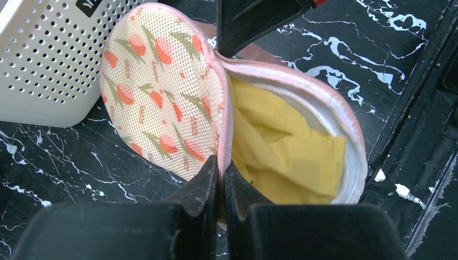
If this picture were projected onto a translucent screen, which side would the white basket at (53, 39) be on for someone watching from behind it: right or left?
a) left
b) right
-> b)
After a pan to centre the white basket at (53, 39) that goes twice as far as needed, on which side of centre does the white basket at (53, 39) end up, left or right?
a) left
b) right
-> b)
